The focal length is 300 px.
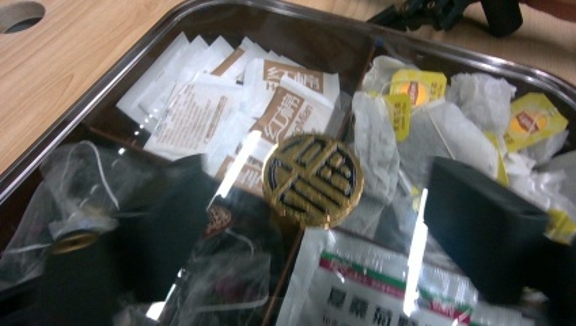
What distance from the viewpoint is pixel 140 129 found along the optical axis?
0.17 meters

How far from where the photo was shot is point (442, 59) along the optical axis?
0.571 feet

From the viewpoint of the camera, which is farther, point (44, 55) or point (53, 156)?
point (44, 55)

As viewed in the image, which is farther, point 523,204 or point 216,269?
point 216,269

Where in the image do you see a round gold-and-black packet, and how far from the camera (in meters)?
[313,179], 0.096 meters

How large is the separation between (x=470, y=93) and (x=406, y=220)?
8.5 centimetres

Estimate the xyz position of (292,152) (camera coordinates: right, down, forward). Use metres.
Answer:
(0.002, -0.004, 0.101)

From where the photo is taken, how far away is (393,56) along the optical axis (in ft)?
0.60

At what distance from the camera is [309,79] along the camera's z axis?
0.674 feet

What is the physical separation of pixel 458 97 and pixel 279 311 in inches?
5.89

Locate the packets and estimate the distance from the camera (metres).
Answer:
[347, 281], 0.119 metres

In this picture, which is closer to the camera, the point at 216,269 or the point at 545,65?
the point at 216,269

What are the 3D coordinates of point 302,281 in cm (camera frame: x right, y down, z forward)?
(0.6, 5.0, 12.5)

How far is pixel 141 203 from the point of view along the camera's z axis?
0.07m

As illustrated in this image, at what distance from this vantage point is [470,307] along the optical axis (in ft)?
0.35

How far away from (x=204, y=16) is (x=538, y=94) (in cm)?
20.6

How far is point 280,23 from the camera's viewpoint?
203 millimetres

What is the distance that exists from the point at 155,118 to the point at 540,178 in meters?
0.22

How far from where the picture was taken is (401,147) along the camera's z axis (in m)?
0.16

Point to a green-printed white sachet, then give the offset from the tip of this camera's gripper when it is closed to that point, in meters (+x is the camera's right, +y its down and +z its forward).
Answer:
[379,291], offset (0.026, 0.043, 0.001)
